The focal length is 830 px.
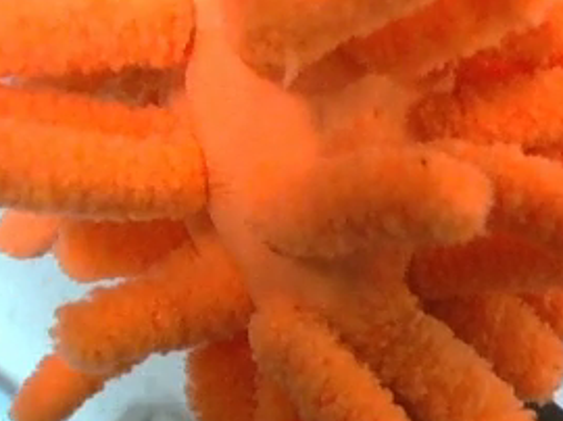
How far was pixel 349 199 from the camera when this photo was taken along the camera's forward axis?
0.072m

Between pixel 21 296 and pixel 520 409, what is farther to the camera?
pixel 21 296

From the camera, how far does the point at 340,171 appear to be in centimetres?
7.3

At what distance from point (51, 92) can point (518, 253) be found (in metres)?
0.046

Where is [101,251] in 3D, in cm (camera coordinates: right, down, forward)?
(-1.9, 0.4, 9.1)

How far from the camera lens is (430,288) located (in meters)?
0.079

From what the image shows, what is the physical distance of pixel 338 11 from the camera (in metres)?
0.069

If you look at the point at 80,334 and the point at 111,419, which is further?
the point at 111,419

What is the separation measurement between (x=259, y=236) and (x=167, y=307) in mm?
13

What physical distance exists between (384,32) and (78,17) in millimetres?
27

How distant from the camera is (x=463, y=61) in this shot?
0.258ft

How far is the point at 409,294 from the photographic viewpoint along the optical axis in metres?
0.079

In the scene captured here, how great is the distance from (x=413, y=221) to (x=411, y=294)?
13 millimetres

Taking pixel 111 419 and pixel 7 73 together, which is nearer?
pixel 7 73

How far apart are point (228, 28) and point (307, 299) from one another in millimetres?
26

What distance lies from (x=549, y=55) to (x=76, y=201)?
47 millimetres

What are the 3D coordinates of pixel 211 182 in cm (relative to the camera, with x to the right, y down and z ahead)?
(-0.6, -0.3, 8.2)

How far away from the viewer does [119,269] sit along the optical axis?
9.2cm

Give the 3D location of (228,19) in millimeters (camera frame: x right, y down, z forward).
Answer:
(-4, -17, 77)

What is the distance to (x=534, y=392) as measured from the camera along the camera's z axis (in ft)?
0.274

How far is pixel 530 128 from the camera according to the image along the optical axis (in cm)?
7.7
